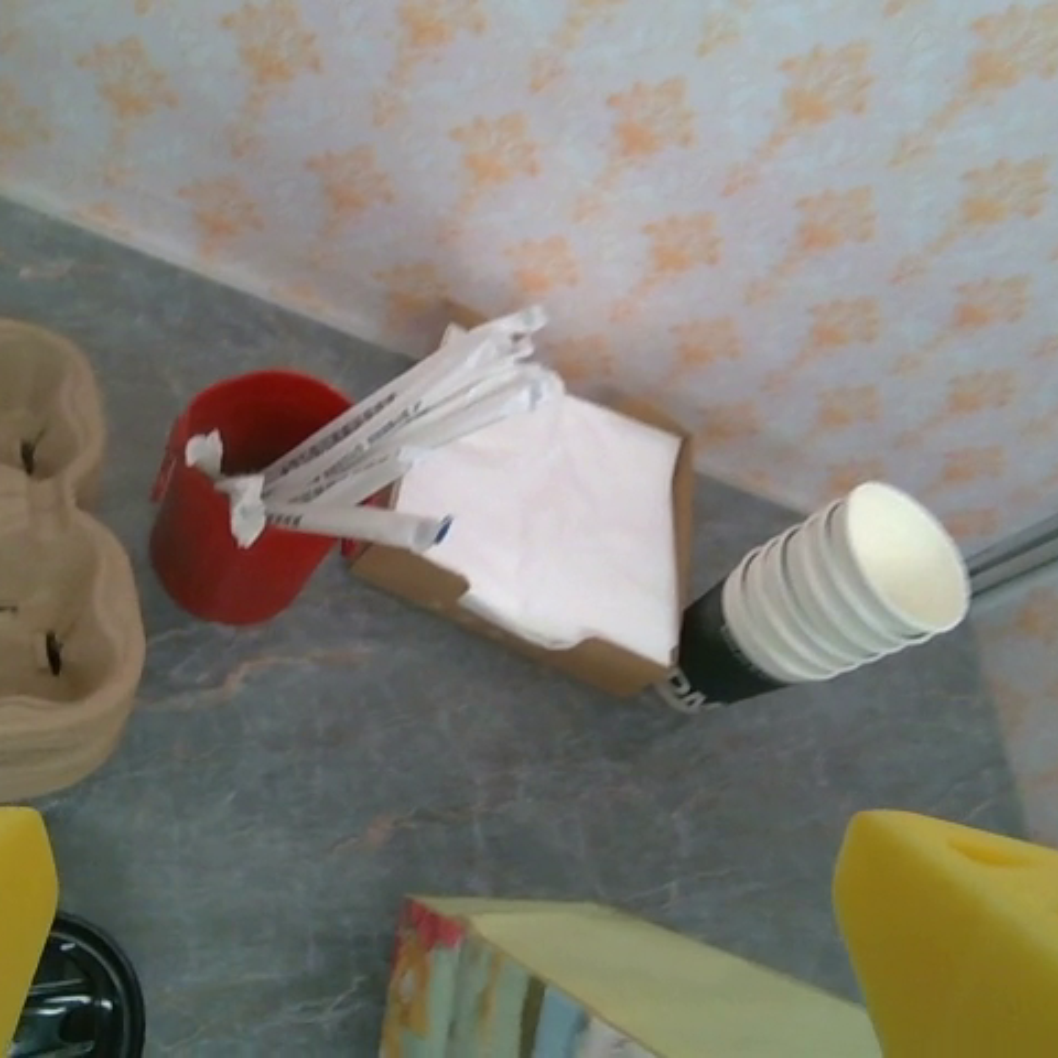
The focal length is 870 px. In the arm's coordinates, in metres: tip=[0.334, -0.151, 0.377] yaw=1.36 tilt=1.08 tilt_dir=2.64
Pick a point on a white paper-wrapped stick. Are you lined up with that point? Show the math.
White paper-wrapped stick: pixel (358, 523)
Going straight down, the gripper lands at: (68, 1004)
Offset right in the image ≈ 0.061 m
Offset up in the image ≈ 0.168 m
Image right, in the arm's axes = (cos(yaw), sin(yaw)) = (cos(1.36), sin(1.36)) = (0.209, 0.978)
Image up, in the arm's axes = (-sin(yaw), cos(yaw)) = (-0.978, 0.209)
Move = offset right × image right + offset up × image up = 0.061 × (0.209, 0.978) + 0.168 × (-0.978, 0.209) = (-0.152, 0.095) m
Target = tip + move = (0.334, -0.151) + (-0.152, 0.095) = (0.182, -0.056) m
Length of the move = √((-0.152)² + 0.095²) = 0.179 m
Lined up (within 0.02 m)? 0.179 ≥ 0.02, so no
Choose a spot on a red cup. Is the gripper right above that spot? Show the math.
Red cup: pixel (263, 413)
Going straight down, the gripper lands at: (68, 1004)
Offset right in the image ≈ 0.036 m
Offset up in the image ≈ 0.278 m
Image right, in the arm's axes = (cos(yaw), sin(yaw)) = (cos(1.36), sin(1.36)) = (0.209, 0.978)
Image up, in the arm's axes = (-sin(yaw), cos(yaw)) = (-0.978, 0.209)
Move = offset right × image right + offset up × image up = 0.036 × (0.209, 0.978) + 0.278 × (-0.978, 0.209) = (-0.264, 0.093) m
Target = tip + move = (0.334, -0.151) + (-0.264, 0.093) = (0.070, -0.058) m
Length of the move = √((-0.264)² + 0.093²) = 0.280 m
Lined up (within 0.02 m)? 0.280 ≥ 0.02, so no
